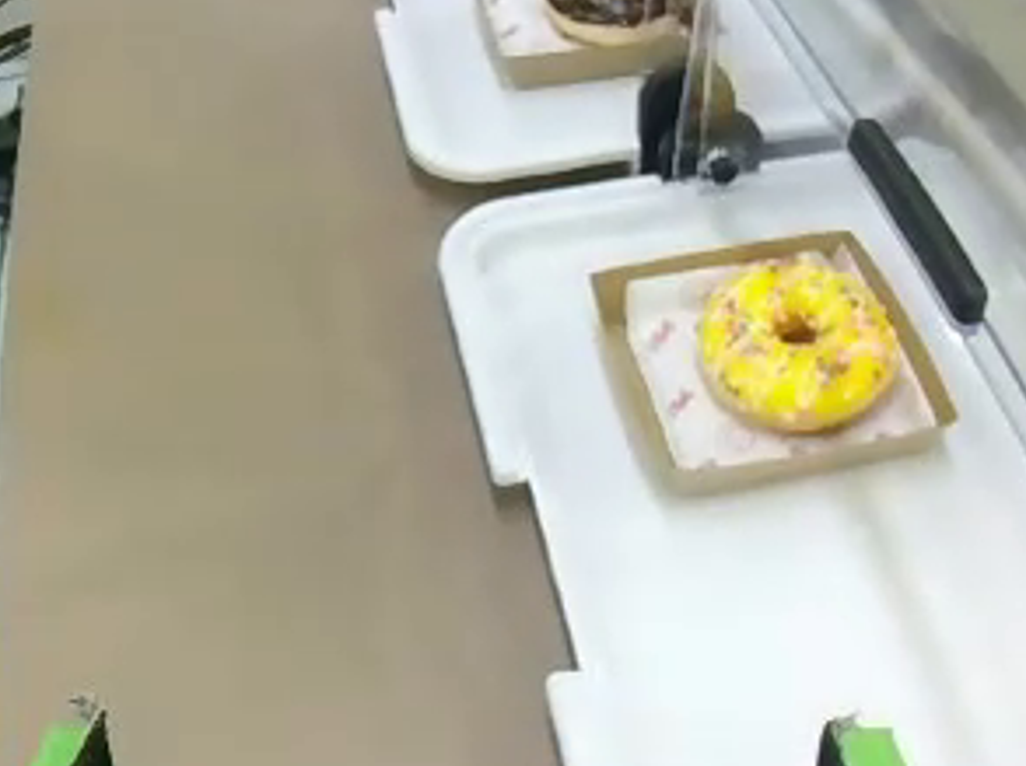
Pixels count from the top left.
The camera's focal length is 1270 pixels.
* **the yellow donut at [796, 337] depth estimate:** 60cm
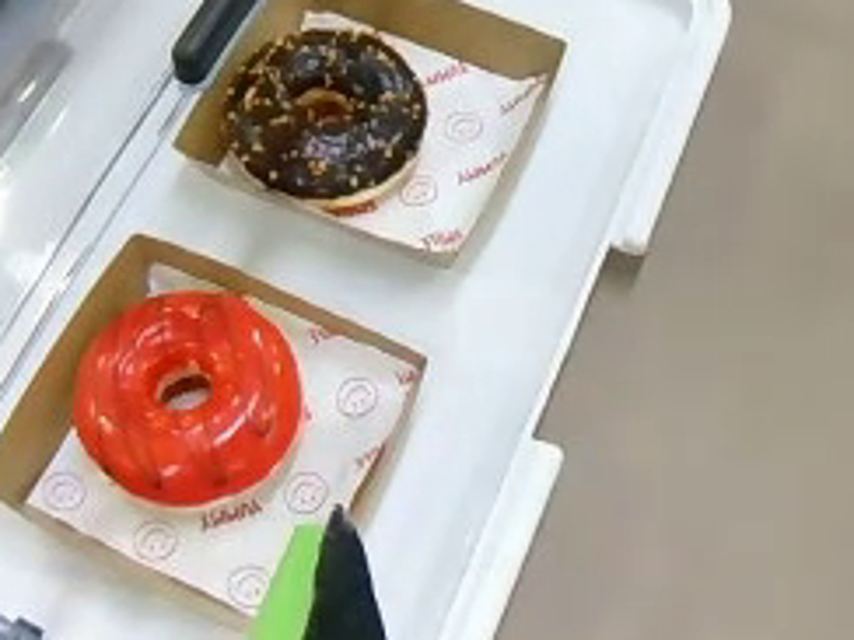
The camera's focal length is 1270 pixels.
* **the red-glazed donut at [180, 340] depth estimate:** 49cm
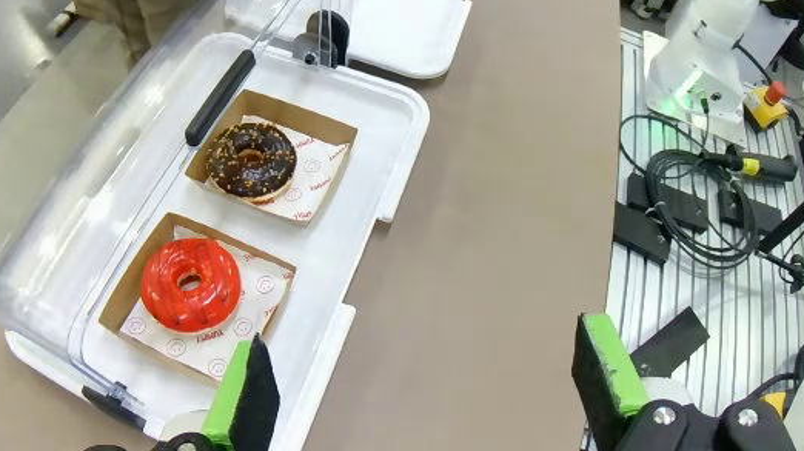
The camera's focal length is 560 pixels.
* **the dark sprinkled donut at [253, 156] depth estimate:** 57cm
